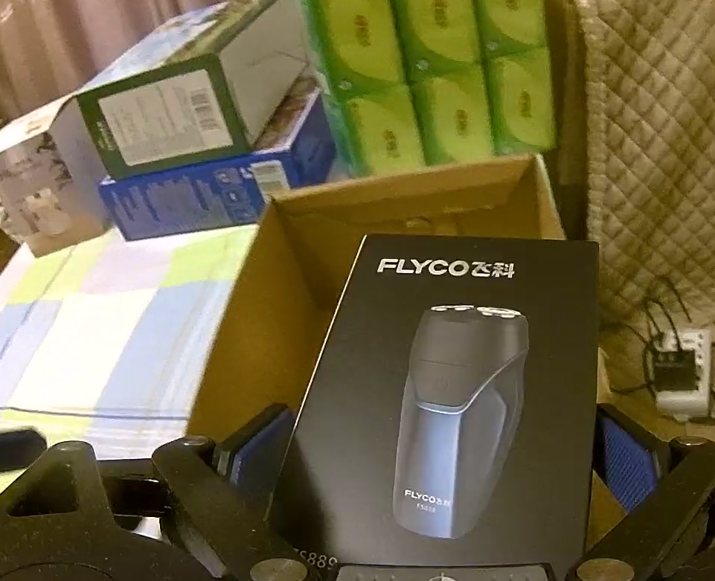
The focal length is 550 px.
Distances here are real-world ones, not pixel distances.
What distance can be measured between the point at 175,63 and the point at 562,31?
446mm

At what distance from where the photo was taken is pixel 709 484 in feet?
0.227

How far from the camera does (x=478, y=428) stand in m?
0.117

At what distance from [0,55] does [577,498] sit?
7.210ft

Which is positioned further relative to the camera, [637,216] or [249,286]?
[637,216]

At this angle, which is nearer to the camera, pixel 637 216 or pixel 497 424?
pixel 497 424

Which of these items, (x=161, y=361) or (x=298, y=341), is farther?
(x=161, y=361)

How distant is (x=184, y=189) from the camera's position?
0.634 metres

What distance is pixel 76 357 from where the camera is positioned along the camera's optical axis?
0.564m

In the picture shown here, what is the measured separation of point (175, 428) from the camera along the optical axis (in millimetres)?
457

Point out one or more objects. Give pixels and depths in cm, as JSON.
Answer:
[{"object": "black shaver box", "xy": [458, 396], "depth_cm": 12.3}]

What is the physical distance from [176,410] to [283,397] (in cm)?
13.2

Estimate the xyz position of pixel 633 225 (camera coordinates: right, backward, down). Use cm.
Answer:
(37.1, -68.4, -8.8)

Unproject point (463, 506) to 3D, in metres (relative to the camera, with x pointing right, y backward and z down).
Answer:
(0.021, -0.109, 0.045)

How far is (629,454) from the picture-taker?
98 mm

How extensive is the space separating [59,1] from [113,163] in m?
1.313

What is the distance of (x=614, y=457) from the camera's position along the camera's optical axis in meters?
0.106

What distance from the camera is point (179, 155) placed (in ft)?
1.984
